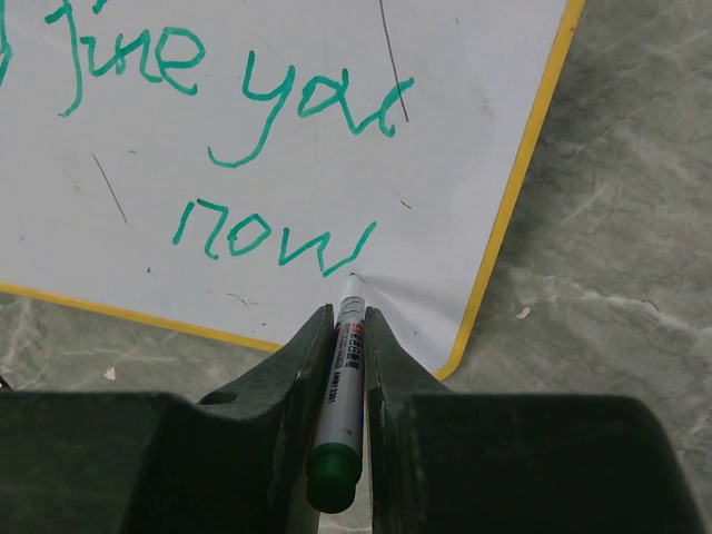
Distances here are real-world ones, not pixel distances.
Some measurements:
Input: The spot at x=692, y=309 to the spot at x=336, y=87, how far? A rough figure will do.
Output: About 187 mm
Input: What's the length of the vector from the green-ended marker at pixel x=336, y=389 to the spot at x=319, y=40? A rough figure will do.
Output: About 131 mm
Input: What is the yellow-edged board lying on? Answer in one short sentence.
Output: It is lying on a grey, marble-patterned surface.
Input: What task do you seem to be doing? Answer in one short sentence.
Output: I seem to be writing words on a whiteboard.
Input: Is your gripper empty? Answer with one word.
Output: No
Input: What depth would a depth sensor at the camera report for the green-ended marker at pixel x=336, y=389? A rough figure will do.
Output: About 101 mm
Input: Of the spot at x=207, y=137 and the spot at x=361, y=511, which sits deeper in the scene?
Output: The spot at x=361, y=511
